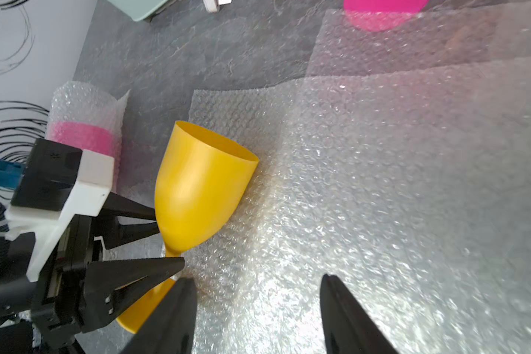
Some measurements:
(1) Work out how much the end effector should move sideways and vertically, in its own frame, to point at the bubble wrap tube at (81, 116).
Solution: 0.267 m to the left, then 0.042 m down
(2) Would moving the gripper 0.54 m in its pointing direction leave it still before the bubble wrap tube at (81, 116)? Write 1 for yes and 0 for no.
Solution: 0
